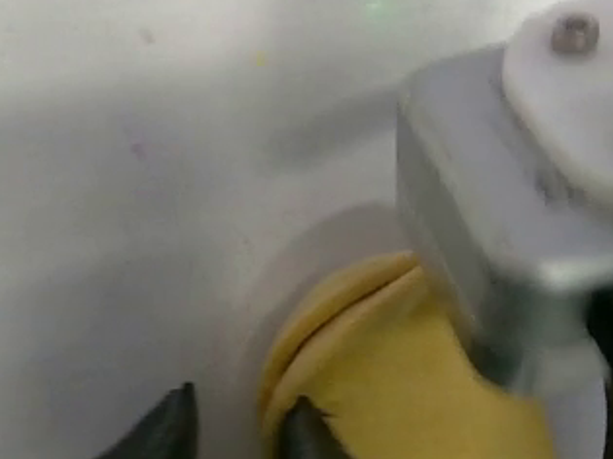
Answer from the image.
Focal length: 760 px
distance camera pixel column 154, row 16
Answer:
145 mm
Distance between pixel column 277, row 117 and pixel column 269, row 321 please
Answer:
42 mm
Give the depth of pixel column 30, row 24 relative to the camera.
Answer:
133 mm
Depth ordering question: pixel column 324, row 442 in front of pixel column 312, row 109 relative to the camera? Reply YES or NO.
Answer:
YES
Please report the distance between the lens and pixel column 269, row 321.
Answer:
160 mm
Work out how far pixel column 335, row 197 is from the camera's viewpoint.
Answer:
168 mm
